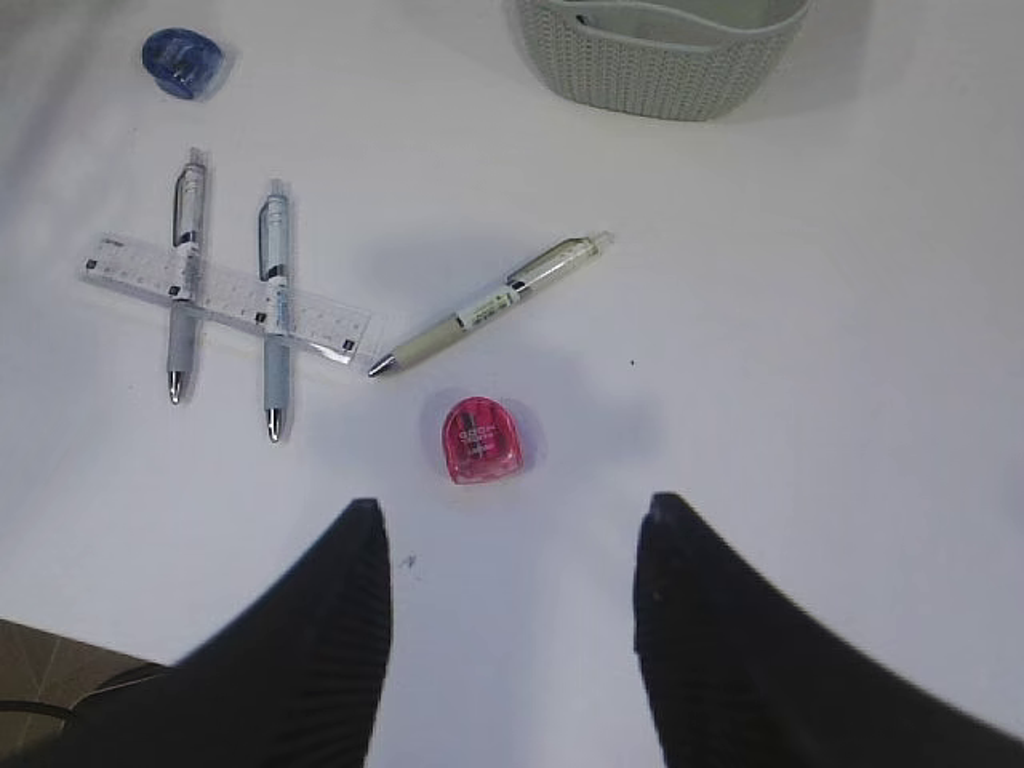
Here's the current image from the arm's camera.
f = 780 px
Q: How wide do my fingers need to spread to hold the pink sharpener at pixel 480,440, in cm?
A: 3.9
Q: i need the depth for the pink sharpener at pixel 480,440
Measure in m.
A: 0.378
